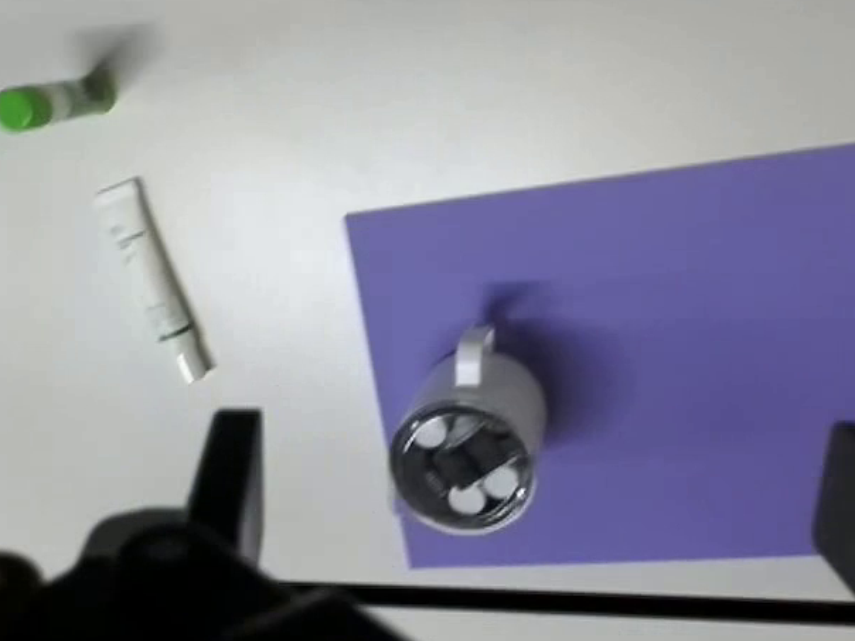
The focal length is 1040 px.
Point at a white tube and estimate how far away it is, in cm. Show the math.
Location: (123, 214)
Opposite edges: (113, 185), (191, 383)
Size in the image = sqrt((191 - 113)**2 + (383 - 185)**2) = 213 px
Actual size ~ 14.4 cm
Distance = focal length * actual size / size in the image = 1040 * 14.4 / 213 = 70.3 cm
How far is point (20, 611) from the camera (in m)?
0.10
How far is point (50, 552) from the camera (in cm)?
81.2
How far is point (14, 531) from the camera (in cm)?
81.3
